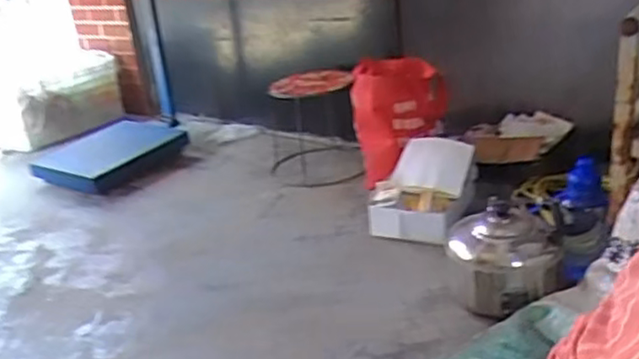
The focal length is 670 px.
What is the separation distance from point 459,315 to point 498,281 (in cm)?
13.0

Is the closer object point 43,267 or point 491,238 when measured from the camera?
point 491,238

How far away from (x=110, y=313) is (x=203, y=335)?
0.251m

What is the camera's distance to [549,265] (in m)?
1.381

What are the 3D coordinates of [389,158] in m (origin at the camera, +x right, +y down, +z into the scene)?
(0.219, -0.067, 2.097)

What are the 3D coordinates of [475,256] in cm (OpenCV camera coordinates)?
(31.7, 15.7, 137.5)

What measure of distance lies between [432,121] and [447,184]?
208 millimetres

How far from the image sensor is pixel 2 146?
8.357 ft

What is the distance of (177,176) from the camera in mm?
2250

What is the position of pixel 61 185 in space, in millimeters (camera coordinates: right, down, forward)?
(-822, 20, 2143)

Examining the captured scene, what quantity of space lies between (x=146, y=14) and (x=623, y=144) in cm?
158.6

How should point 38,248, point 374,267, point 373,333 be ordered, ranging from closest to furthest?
point 373,333
point 374,267
point 38,248

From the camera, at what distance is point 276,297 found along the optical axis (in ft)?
5.066

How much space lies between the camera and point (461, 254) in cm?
138.9

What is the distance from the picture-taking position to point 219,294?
1.588 meters

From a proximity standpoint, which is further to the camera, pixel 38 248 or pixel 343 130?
pixel 343 130

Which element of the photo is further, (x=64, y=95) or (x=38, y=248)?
(x=64, y=95)

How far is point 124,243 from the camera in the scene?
180.0 cm

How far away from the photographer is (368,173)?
216.9 centimetres

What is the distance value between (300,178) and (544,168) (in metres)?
0.768

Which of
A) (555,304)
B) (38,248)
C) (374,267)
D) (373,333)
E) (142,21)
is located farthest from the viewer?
(142,21)

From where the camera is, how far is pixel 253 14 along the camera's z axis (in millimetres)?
2340

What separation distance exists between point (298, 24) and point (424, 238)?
0.890 meters
